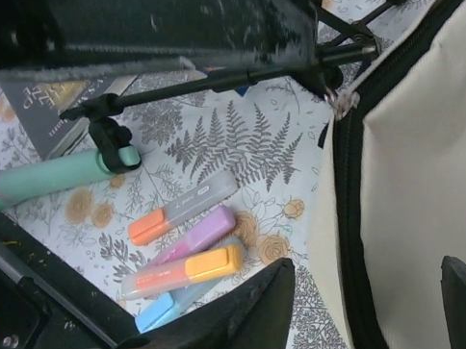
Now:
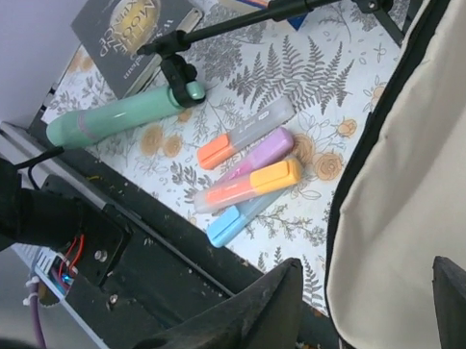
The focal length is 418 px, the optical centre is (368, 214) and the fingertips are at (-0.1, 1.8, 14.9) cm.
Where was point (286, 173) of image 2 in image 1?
[225, 263]
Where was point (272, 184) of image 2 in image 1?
[209, 273]
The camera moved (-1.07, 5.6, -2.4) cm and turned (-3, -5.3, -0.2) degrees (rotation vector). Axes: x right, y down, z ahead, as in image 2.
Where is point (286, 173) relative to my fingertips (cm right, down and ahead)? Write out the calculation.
Same point in image 1: (225, 263)
Lens distortion: small
Without the rotation = (225, 263) rotated by (3, 5.3, 0.2) degrees = (267, 239)
Shift in y = 239 − 173 = 66 px
Pixels from centre = 239 − 214 = 25 px
Depth = (focal length × move down − pixels from centre × move ahead) / shift = (418 × 5.6 − 25 × (-2.4)) / 66 = (2340.8 − (-60)) / 66 = 2400.8 / 66 = 36.4 cm
Right of the camera = (x − centre x) × depth / focal length = (286 − 368) × 36.4 / 418 = -7.1 cm
Down from the camera = (y − centre y) × depth / focal length = (173 − 214) × 36.4 / 418 = -3.6 cm
From the fingertips = (right, down, depth) − fingertips = (-7.1, -3.6, 36.4) − (-0.1, 1.8, 14.9) = (-7.0, -5.4, 21.5) cm
Would closing now pinch that exact spot? no
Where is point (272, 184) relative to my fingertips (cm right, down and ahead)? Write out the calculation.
Same point in image 1: (209, 273)
Lens distortion: small
Without the rotation = (209, 273) rotated by (3, 5.3, 0.2) degrees = (253, 249)
Shift in y = 249 − 184 = 65 px
Pixels from centre = 249 − 214 = 35 px
Depth = (focal length × move down − pixels from centre × move ahead) / shift = (418 × 5.6 − 35 × (-2.4)) / 65 = (2340.8 − (-84)) / 65 = 2424.8 / 65 = 37.3 cm
Right of the camera = (x − centre x) × depth / focal length = (272 − 368) × 37.3 / 418 = -8.6 cm
Down from the camera = (y − centre y) × depth / focal length = (184 − 214) × 37.3 / 418 = -2.7 cm
From the fingertips = (right, down, depth) − fingertips = (-8.6, -2.7, 37.3) − (-0.1, 1.8, 14.9) = (-8.5, -4.5, 22.4) cm
Would closing now pinch that exact spot? no
